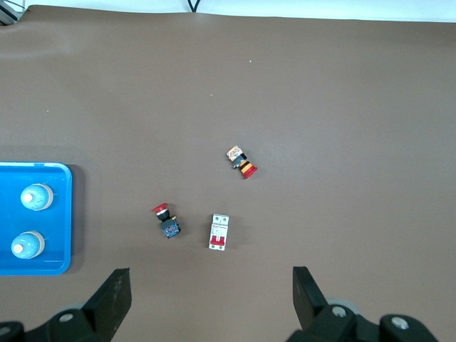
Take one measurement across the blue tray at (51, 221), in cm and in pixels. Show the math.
Real span ≈ 26.1 cm
Edges: (35, 162), (35, 274)
Apparent span = 274 − 162 = 112 px
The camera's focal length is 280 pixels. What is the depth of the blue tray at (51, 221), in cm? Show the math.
Distance = focal length × real span ÷ apparent span = 280 × 26.1 ÷ 112 = 65.2 cm
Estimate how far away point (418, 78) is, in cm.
67.3
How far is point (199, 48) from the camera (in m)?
0.67
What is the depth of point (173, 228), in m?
0.64
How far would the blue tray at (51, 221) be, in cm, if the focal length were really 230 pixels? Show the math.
Distance = focal length × real span ÷ apparent span = 230 × 26.1 ÷ 112 = 53.6 cm
